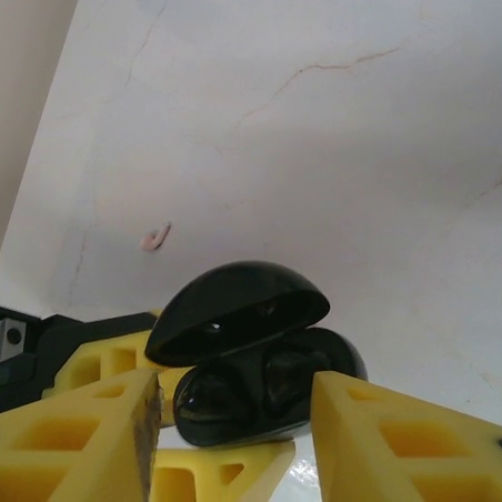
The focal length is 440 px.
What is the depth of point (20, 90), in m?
0.624
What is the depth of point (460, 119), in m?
0.238
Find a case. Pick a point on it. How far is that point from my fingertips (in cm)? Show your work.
Where the fingertips would meet: pixel (236, 391), depth ≈ 9.4 cm
Case: pixel (238, 321), depth ≈ 10.3 cm
Ahead = object depth − fingertip depth = 10.3 − 9.4 = 0.9 cm
Right of the fingertips ≈ 0.1 cm
Down from the fingertips ≈ -1.3 cm
Straight-line distance = √(ahead² + right² + down²) = √(0.9² + 0.1² + (-1.3)²) = 1.6 cm
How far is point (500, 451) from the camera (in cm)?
6.0
